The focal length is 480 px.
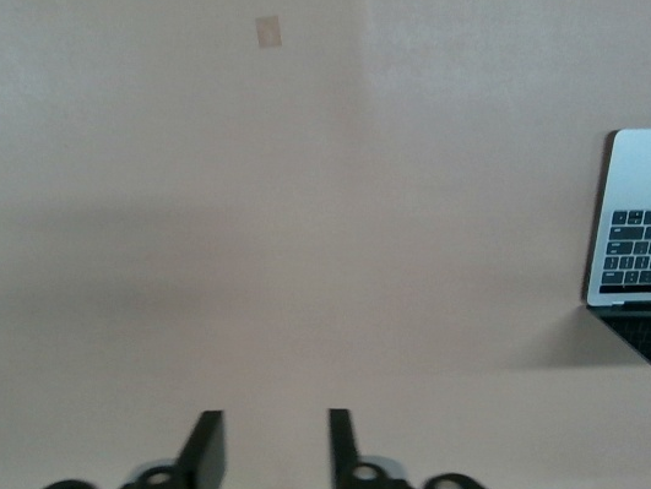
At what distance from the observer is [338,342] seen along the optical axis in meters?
0.591

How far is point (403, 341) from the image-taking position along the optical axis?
1.953ft

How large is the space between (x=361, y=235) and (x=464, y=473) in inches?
14.63

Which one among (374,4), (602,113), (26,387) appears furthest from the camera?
(26,387)

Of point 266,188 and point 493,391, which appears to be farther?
point 493,391

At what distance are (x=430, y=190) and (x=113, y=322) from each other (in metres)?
0.410

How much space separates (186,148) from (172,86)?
66 mm

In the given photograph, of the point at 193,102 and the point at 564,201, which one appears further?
the point at 564,201

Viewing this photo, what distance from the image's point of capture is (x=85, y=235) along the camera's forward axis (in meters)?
0.538

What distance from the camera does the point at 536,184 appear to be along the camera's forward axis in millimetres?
554

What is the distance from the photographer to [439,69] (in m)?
0.516

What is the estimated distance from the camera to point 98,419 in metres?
0.599

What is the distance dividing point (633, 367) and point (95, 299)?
68.7 cm

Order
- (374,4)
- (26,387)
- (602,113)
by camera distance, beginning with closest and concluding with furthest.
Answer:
(374,4)
(602,113)
(26,387)

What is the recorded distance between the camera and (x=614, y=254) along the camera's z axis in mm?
576

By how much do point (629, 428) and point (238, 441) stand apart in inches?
20.81

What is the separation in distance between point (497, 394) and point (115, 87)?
589 mm

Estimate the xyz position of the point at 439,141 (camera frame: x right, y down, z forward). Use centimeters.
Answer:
(12.6, -11.4, 53.6)

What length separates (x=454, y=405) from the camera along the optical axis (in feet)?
2.044

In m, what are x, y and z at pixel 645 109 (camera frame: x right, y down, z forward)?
(0.353, -0.149, 0.539)

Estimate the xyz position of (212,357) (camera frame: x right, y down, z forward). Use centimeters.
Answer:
(-14.1, 14.1, 58.5)

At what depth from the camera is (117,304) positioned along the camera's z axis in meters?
0.561

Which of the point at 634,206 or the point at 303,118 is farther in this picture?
the point at 634,206
